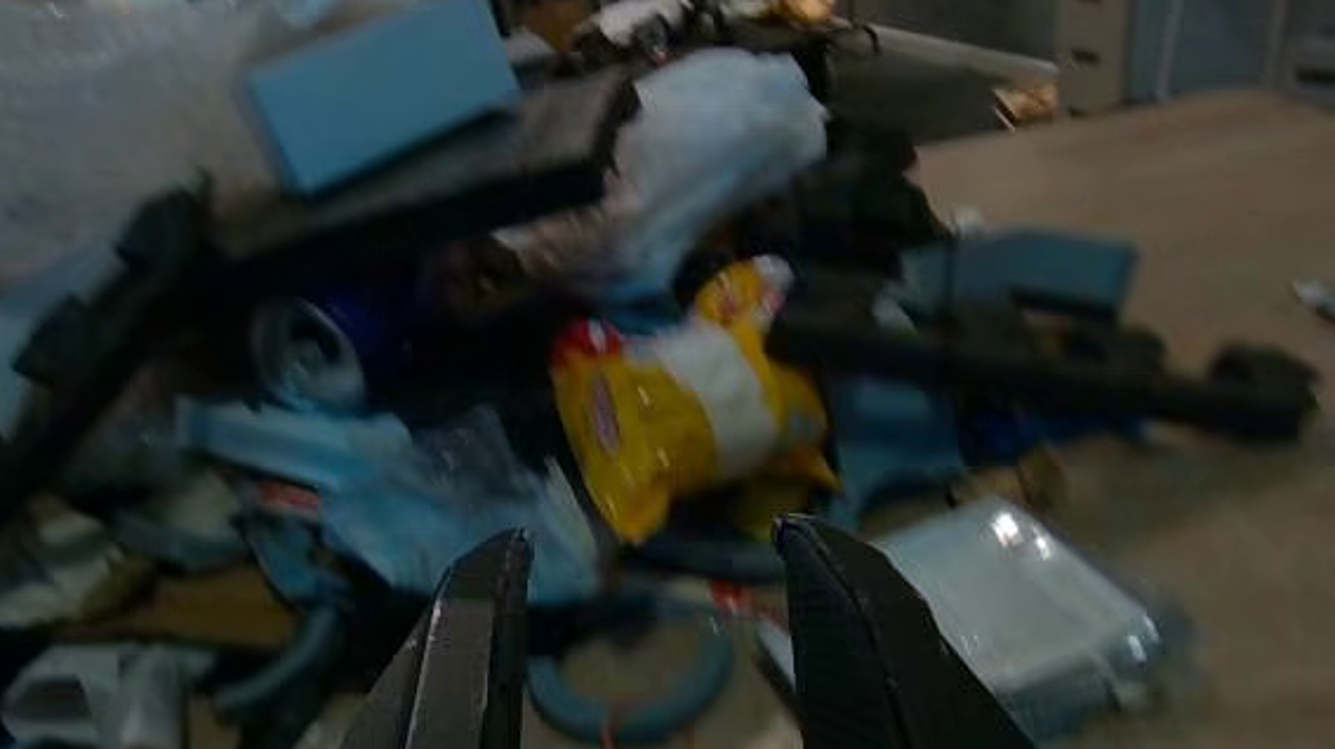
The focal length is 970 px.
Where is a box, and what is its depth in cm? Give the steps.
Location: (417, 69)
Edges: (256, 116), (491, 12)
Size in the image = sqrt((491 - 256)**2 + (116 - 12)**2) = 257 px
Real size ~ 9.7 cm
Distance = focal length * real size / size in the image = 970 * 9.7 / 257 = 36.6 cm
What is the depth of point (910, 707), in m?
0.077
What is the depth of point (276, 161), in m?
0.360
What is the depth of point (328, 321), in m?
0.339
